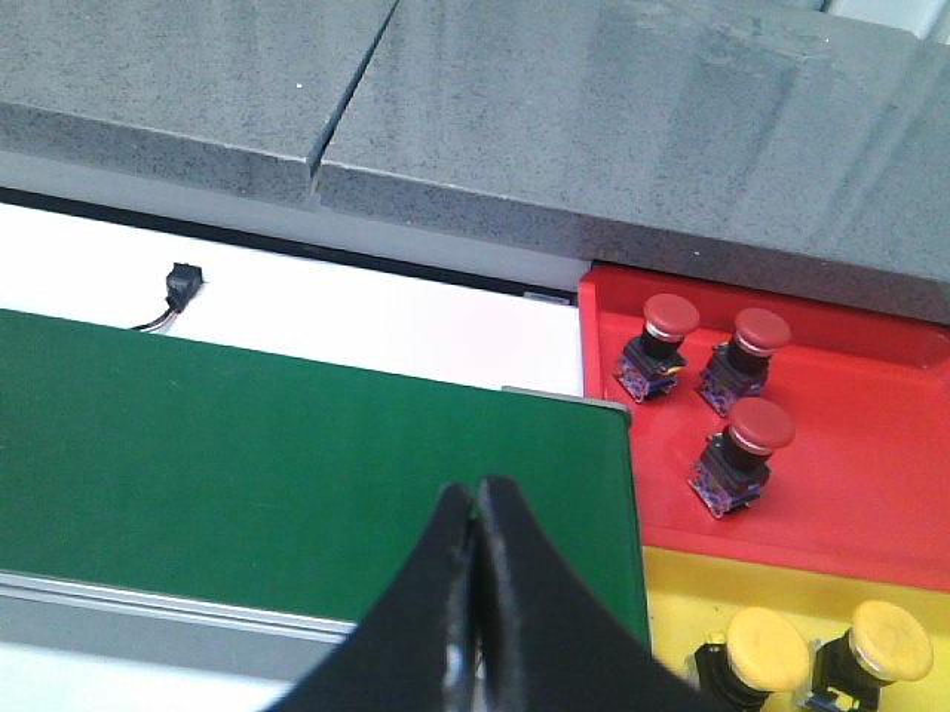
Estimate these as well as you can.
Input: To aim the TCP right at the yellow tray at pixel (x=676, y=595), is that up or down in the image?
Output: Down, in its own frame.
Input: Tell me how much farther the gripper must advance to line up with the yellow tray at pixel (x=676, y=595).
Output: Approx. 9.8 inches.
